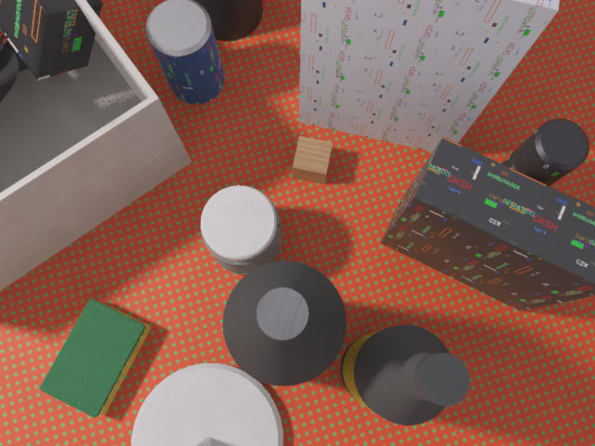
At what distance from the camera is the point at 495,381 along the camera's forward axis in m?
0.623

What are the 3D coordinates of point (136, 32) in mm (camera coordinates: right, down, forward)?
(-200, -237, 718)

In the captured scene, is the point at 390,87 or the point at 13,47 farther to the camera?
the point at 13,47

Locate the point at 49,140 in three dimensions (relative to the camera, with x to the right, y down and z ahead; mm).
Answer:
(-291, -97, 681)

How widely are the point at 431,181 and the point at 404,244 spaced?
6.03 inches

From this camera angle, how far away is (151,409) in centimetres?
59.8

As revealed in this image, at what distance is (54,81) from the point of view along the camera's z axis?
0.699 m

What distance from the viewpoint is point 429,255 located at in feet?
1.990

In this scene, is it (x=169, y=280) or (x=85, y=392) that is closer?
(x=85, y=392)

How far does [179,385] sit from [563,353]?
1.378 feet

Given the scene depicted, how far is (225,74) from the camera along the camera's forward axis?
70.5 cm

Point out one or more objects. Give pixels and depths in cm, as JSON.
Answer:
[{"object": "block", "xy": [311, 160], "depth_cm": 64.0}, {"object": "sponge", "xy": [95, 359], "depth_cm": 59.9}, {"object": "box", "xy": [506, 231], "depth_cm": 46.3}, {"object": "bottle", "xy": [403, 374], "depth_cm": 37.8}]

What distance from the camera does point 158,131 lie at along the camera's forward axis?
22.26 inches

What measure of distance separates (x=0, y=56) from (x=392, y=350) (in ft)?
1.753

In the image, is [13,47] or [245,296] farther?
[13,47]

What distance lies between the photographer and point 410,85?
1.782 ft

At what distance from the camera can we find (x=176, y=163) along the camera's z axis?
0.654 meters

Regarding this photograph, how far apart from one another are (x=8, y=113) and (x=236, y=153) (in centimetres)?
27.4
